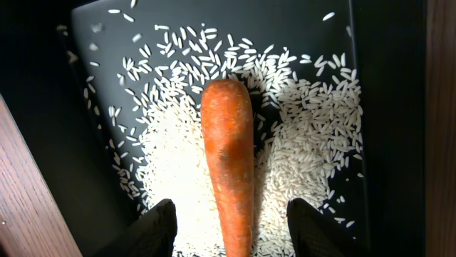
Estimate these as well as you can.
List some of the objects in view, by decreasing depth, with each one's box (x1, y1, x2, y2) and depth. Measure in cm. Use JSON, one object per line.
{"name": "black tray", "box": [68, 0, 368, 247], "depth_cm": 13.6}
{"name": "orange carrot", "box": [201, 80, 254, 257], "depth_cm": 11.8}

